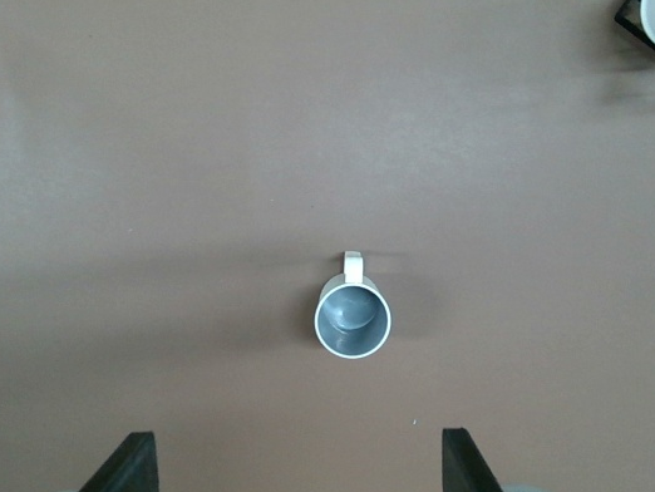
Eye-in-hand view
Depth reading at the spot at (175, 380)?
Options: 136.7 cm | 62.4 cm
62.4 cm
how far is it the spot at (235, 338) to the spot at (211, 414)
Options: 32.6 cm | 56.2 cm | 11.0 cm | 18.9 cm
11.0 cm
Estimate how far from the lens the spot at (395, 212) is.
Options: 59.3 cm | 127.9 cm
59.3 cm
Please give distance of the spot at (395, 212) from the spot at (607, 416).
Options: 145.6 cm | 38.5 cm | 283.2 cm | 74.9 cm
38.5 cm
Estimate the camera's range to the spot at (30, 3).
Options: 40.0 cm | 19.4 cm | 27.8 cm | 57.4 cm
57.4 cm
